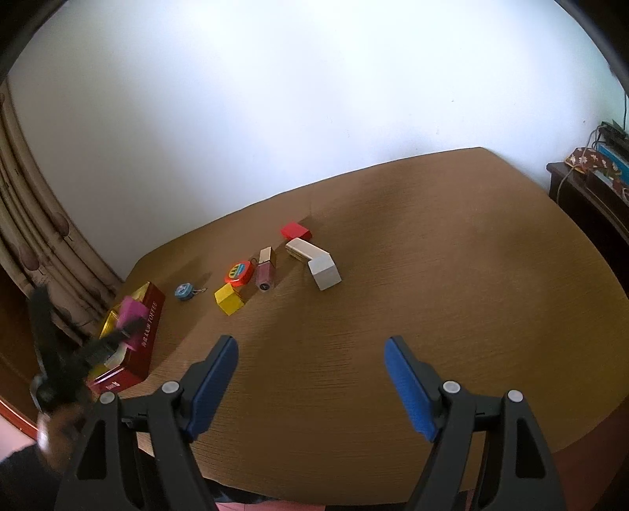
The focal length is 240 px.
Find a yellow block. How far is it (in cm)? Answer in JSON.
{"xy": [228, 300], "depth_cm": 34.2}
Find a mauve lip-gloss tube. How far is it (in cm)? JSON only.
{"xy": [265, 272], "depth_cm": 36.3}
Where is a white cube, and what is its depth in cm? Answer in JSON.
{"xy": [324, 272], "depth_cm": 30.5}
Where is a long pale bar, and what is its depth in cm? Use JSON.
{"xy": [302, 247], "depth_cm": 36.7}
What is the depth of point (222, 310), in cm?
36.8
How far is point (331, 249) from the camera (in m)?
0.37
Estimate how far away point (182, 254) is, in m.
0.61
